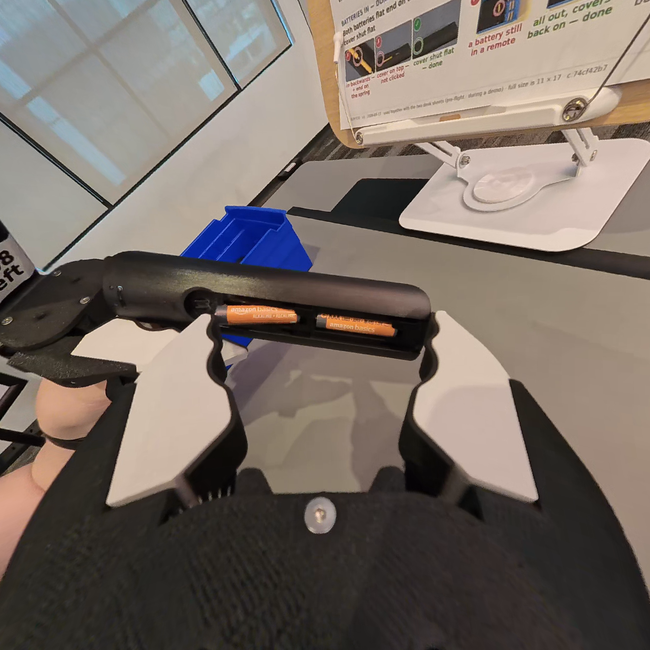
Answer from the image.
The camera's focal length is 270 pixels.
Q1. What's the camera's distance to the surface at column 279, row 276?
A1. 6 in

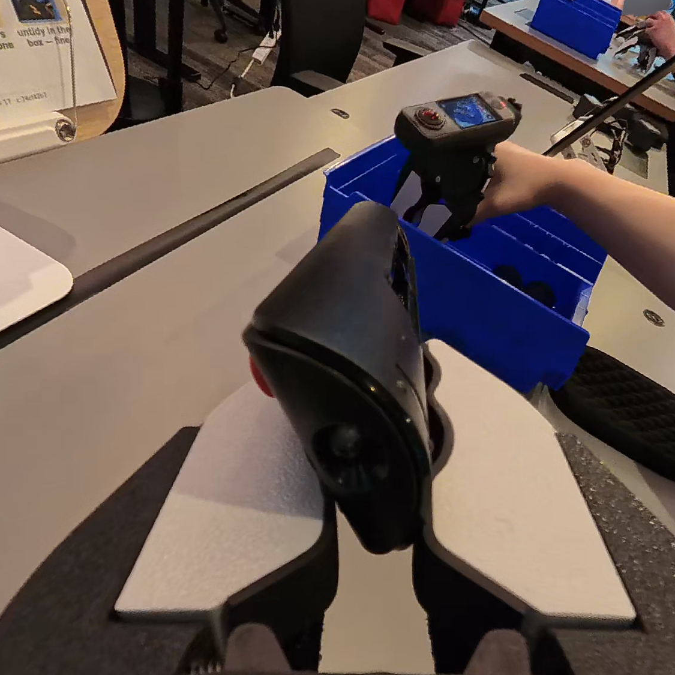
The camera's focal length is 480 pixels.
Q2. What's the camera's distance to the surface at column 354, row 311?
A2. 3 in

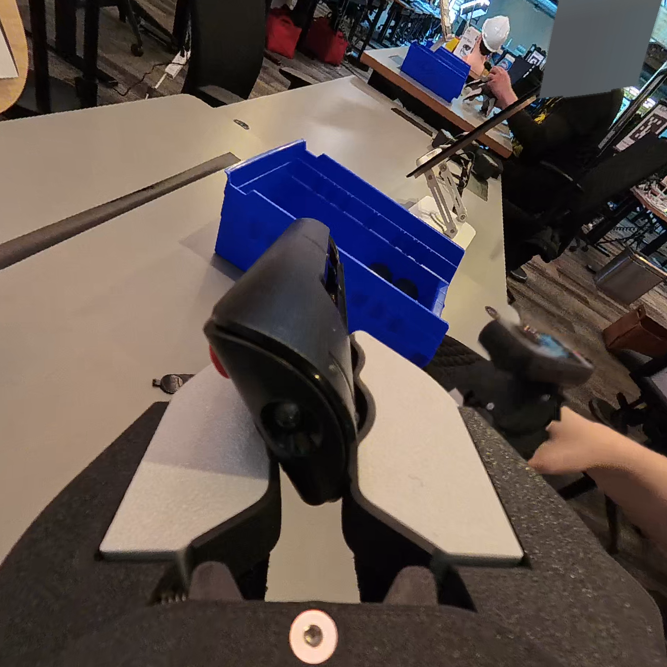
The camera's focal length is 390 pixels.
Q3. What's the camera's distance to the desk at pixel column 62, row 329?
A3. 12 in

